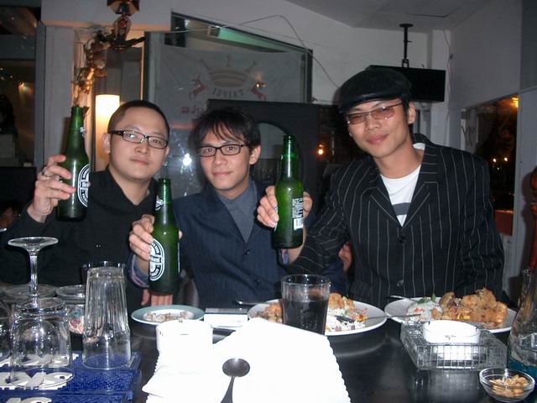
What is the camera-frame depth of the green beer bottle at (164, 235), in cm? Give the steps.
Edge pixels: (164, 176), (164, 295)
Physical size parallel to the image plane: about 23.8 cm
Size in the image = 295 - 176 = 119 px
Focal length: about 540 px
Depth = focal length * physical size / size in the image = 540 * 23.8 / 119 = 108.0 cm
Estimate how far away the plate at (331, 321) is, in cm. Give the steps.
Edge pixels: (248, 316), (386, 320)
Physical size parallel to the image plane: about 27.6 cm
Size in the image = sqrt((386 - 248)^2 + (320 - 316)^2) = 138 px
Depth = focal length * physical size / size in the image = 540 * 27.6 / 138 = 108.0 cm
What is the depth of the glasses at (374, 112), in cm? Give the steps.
Edge pixels: (345, 118), (402, 105)
Physical size parallel to the image plane: about 14.8 cm
Size in the image = sqrt((402 - 345)^2 + (118 - 105)^2) = 58 px
Depth = focal length * physical size / size in the image = 540 * 14.8 / 58 = 137.8 cm
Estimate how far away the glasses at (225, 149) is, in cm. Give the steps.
Edge pixels: (199, 148), (246, 146)
Physical size parallel to the image plane: about 13.7 cm
Size in the image = sqrt((246 - 199)^2 + (148 - 146)^2) = 47 px
Depth = focal length * physical size / size in the image = 540 * 13.7 / 47 = 157.4 cm
